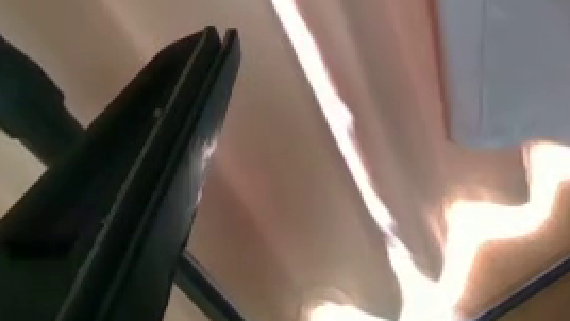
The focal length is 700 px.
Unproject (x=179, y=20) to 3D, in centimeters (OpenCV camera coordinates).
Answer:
(-7.4, -10.3, 52.1)

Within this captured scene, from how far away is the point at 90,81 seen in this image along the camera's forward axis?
0.547 meters

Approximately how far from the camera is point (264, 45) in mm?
571

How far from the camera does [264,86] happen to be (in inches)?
23.97

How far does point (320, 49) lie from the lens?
23.43 inches

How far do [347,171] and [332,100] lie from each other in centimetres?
13.2

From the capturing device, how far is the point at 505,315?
1.005 metres

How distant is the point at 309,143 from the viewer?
69.6 cm

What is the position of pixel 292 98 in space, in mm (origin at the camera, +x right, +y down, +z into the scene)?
(9, -57, 632)

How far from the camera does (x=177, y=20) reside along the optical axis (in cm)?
52.0

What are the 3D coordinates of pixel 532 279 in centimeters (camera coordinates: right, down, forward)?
(37.2, 18.2, 101.4)

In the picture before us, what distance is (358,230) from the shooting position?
861mm

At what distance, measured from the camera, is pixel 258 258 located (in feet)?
2.775
